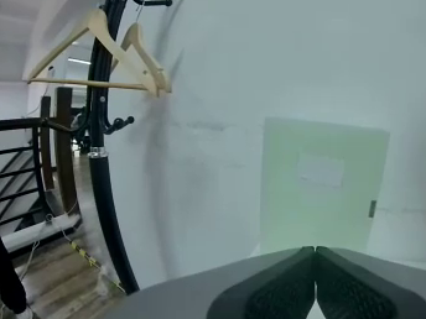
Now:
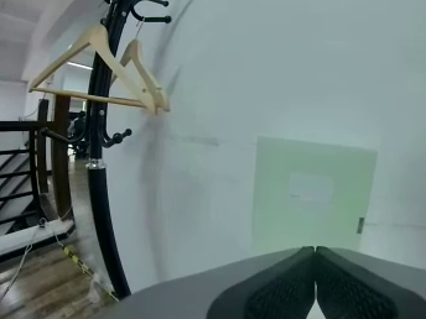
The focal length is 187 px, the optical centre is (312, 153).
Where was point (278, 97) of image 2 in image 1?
[284, 78]
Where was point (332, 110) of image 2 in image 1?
[341, 91]
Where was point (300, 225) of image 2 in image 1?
[310, 210]
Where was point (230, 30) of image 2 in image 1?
[233, 11]
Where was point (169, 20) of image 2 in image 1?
[169, 3]
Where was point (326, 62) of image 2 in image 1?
[334, 41]
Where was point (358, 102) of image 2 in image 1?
[368, 82]
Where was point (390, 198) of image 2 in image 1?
[402, 182]
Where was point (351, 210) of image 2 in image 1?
[362, 193]
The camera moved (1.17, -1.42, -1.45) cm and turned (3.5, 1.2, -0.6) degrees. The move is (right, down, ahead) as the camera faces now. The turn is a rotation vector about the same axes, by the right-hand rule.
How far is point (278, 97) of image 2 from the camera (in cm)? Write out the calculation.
Match in image 1: (284, 78)
Lens distortion: too large to triangulate
Estimated depth ≈ 45.1 cm
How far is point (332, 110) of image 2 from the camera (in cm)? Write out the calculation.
Match in image 1: (341, 91)
Lens distortion: small
With the camera's turn undone = (341, 91) rotated by (-3.5, -1.2, 0.6) degrees = (337, 104)
Parallax in y = 104 - 110 = -6 px, too small to triangulate
Estimated depth ≈ 43.4 cm
